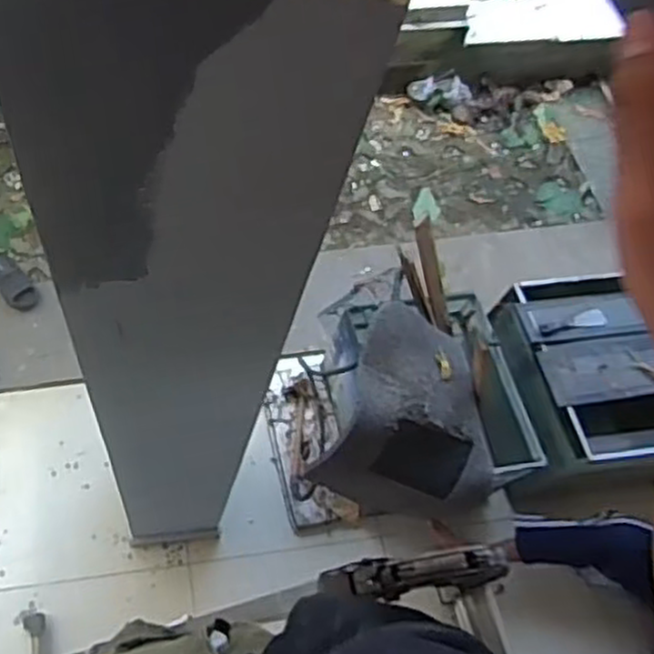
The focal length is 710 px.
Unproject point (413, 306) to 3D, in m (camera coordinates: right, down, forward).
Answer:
(0.203, -0.076, 2.005)

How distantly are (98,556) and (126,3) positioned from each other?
202.3 centimetres

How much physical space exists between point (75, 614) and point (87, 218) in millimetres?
1802

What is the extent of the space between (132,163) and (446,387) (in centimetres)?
154.9

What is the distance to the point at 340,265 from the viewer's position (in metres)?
2.760

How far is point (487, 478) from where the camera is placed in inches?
80.43

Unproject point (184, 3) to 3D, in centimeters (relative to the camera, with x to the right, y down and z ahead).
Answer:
(-8.1, -18.5, 37.2)

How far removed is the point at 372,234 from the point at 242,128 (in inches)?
88.05

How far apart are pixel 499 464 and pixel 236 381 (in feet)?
4.316

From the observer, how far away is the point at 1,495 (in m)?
2.142

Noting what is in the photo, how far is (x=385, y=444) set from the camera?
74.35 inches

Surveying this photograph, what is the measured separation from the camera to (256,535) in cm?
223.9

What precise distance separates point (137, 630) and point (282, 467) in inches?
55.39

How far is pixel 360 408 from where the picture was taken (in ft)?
5.938

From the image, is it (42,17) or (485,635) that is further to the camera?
(485,635)

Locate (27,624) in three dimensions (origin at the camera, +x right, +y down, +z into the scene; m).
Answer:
(-0.845, 0.801, 2.008)

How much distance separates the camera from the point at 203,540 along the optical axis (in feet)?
7.164

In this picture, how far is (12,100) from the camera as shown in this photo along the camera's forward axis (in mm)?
406

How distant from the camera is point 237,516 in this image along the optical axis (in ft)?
7.334
